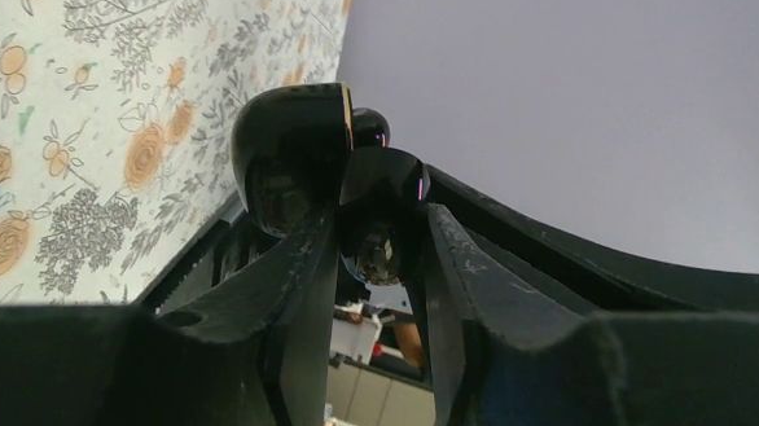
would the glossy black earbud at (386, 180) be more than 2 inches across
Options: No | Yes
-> No
